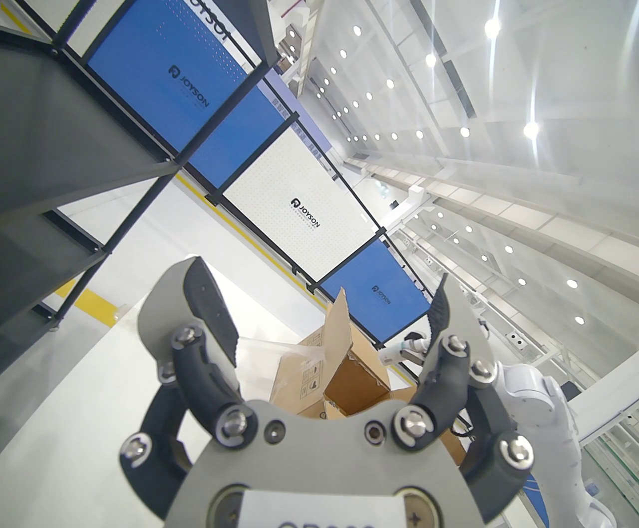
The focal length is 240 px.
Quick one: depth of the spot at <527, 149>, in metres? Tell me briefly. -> Close to 4.78 m.
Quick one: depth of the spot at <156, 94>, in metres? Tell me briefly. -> Close to 1.96 m.
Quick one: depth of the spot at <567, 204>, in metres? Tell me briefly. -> Close to 4.71 m.
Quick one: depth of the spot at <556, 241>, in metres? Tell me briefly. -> Close to 4.81 m.
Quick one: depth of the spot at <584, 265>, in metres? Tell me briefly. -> Close to 4.68 m.
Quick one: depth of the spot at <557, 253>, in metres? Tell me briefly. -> Close to 5.03 m.
